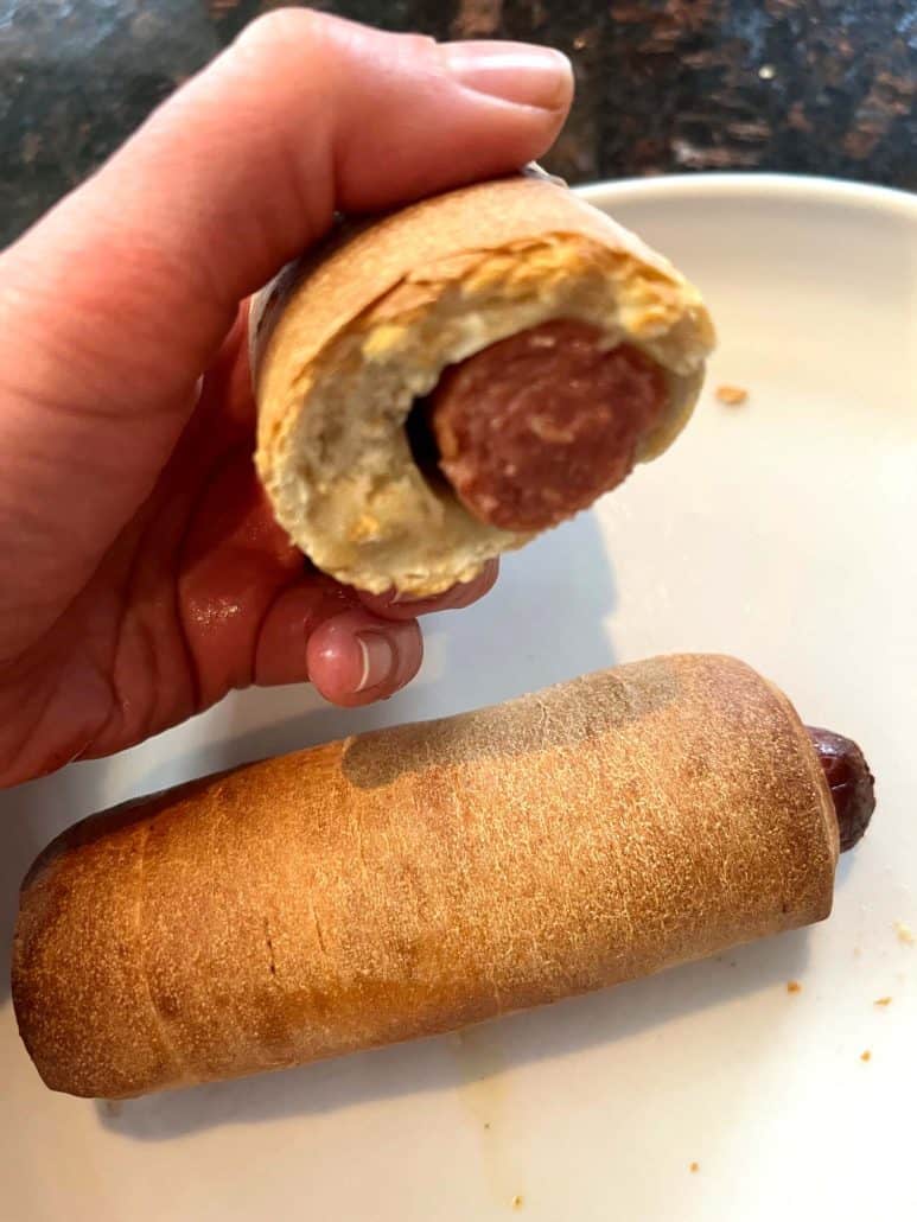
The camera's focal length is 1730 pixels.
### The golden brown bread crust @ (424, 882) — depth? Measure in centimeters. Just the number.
23

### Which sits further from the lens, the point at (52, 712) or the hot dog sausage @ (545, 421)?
point at (52, 712)

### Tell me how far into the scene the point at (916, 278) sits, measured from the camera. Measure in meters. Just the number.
0.28

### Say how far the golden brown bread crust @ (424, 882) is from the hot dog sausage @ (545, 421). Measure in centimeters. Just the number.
7

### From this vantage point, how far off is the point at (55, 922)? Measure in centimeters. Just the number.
23

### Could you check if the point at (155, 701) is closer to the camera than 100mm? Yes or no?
No

